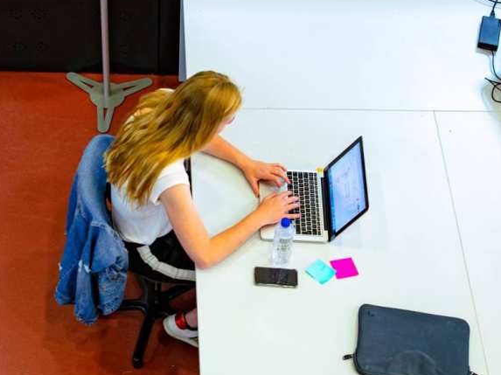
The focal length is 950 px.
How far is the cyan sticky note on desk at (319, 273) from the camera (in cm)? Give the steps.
Edges: (312, 262), (329, 281)
True size ≈ 6.4 cm
Size in the image = √((329 − 312)² + (281 − 262)²) = 25 px
Depth = focal length × true size ÷ size in the image = 950 × 6.4 ÷ 25 = 243.2 cm
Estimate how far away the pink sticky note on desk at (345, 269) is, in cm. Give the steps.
Edges: (331, 267), (356, 267)
True size ≈ 6.4 cm
Size in the image = 356 − 331 = 25 px
Depth = focal length × true size ÷ size in the image = 950 × 6.4 ÷ 25 = 243.2 cm
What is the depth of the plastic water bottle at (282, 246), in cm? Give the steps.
Edges: (286, 218), (279, 267)
True size ≈ 12.6 cm
Size in the image = √((286 − 279)² + (267 − 218)²) = 49 px
Depth = focal length × true size ÷ size in the image = 950 × 12.6 ÷ 49 = 244.3 cm
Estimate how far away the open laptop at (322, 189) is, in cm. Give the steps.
Edges: (361, 137), (296, 240)
True size ≈ 31.8 cm
Size in the image = √((361 − 296)² + (240 − 137)²) = 122 px
Depth = focal length × true size ÷ size in the image = 950 × 31.8 ÷ 122 = 247.6 cm
